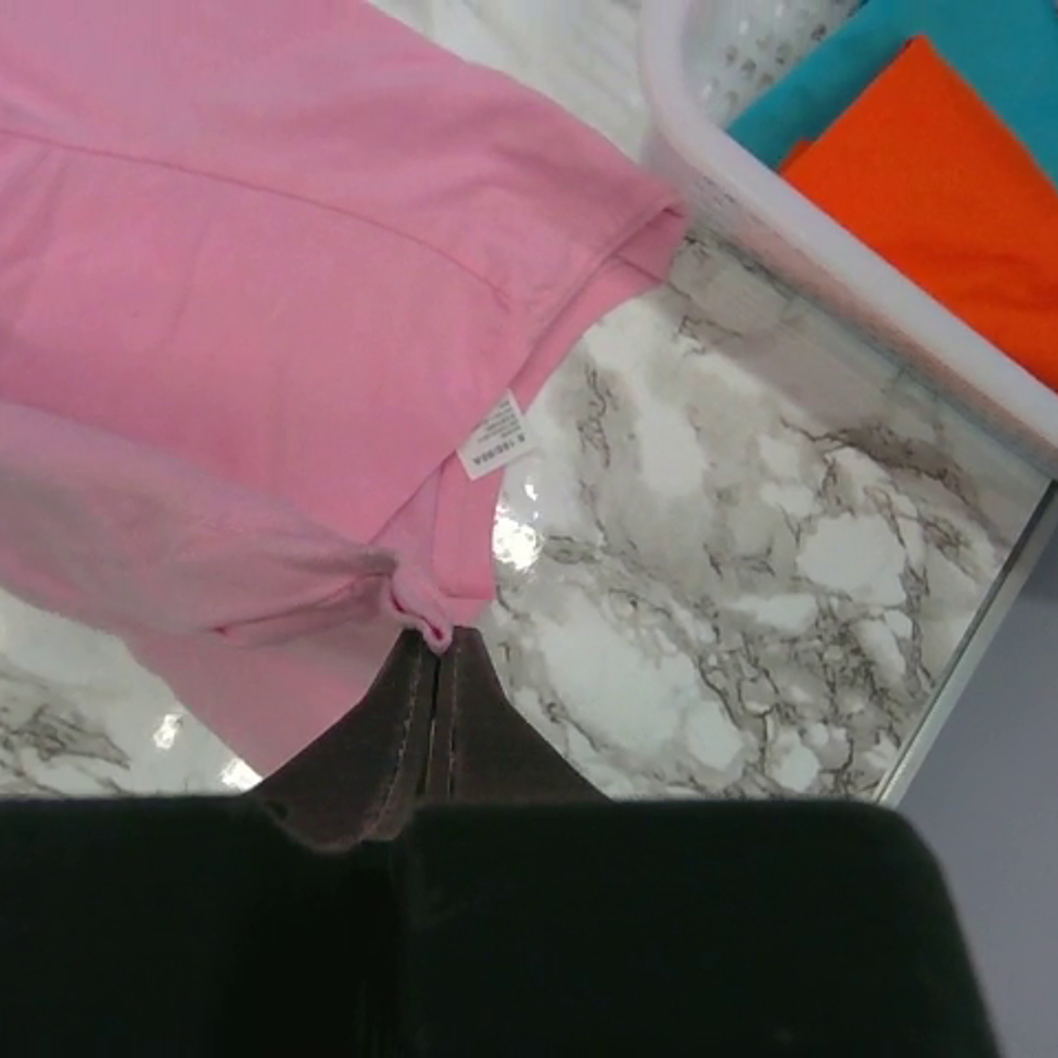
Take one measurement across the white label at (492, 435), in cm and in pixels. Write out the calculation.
True size ≈ 2.9 cm
Opposite edges: (459, 452), (522, 420)
Size in the image = √((522 − 459)² + (452 − 420)²) = 71 px
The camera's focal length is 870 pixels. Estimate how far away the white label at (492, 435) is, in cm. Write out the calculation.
Distance = focal length × true size ÷ size in the image = 870 × 2.9 ÷ 71 = 35.5 cm
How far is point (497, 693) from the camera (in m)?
0.112
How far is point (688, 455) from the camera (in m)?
0.366
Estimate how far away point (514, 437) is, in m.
0.347
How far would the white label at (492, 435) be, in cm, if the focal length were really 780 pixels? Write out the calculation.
Distance = focal length × true size ÷ size in the image = 780 × 2.9 ÷ 71 = 31.9 cm
